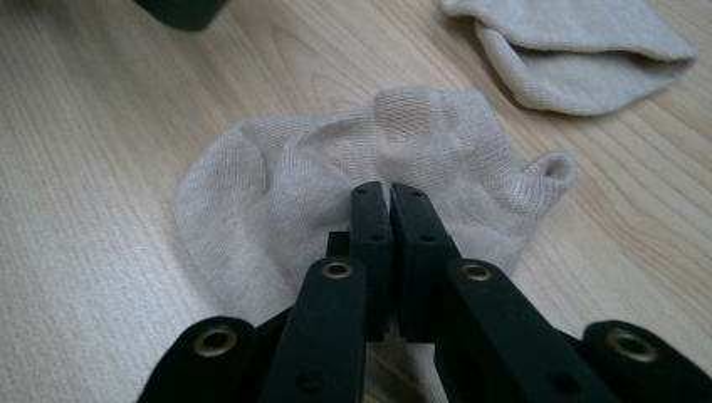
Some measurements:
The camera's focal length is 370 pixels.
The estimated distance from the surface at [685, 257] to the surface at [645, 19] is 10 cm.
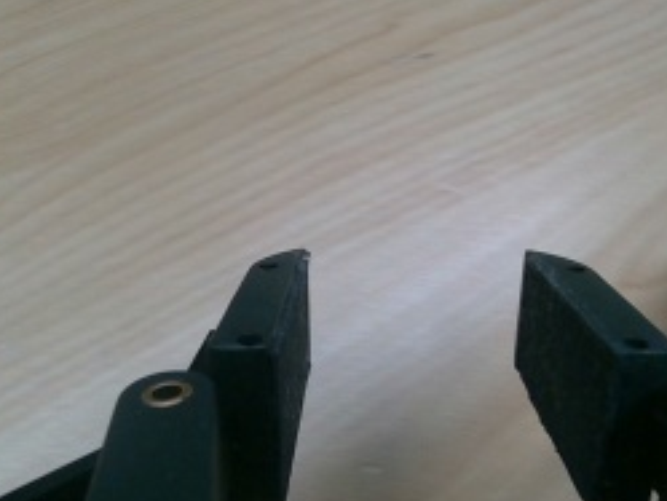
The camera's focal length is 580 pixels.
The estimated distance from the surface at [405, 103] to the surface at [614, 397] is 14 cm.
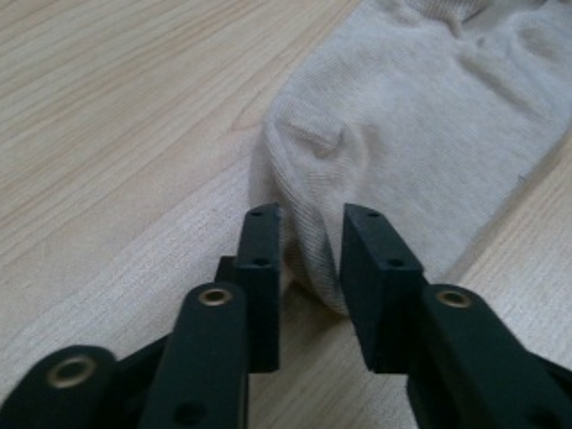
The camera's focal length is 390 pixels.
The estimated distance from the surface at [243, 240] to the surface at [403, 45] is 10 cm.
